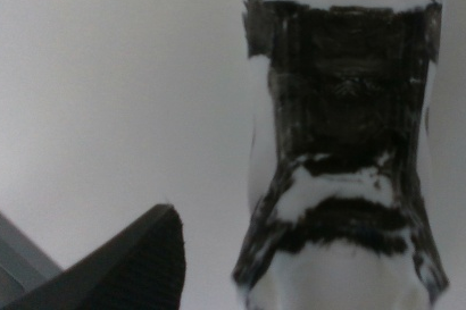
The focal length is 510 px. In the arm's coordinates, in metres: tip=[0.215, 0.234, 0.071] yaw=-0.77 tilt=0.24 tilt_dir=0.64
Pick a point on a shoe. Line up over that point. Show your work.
Shoe: pixel (339, 117)
Spot straight below the gripper: (335, 246)
Error right in the image ≈ 0.000 m
Error up in the image ≈ 0.030 m
Image right, in the arm's axes = (cos(yaw), sin(yaw)) = (cos(-0.77), sin(-0.77)) = (0.718, -0.696)
Image up, in the arm's axes = (-sin(yaw), cos(yaw)) = (0.696, 0.718)
Move = error right × image right + error up × image up = 0.000 × (0.718, -0.696) + 0.030 × (0.696, 0.718) = (0.021, 0.022) m
Goal = tip + move = (0.215, 0.234) + (0.021, 0.022) = (0.236, 0.256) m
Length of the move = √(0.021² + 0.022²) = 0.030 m
Lined up already (within 0.02 m)? 0.030 ≥ 0.02, so no
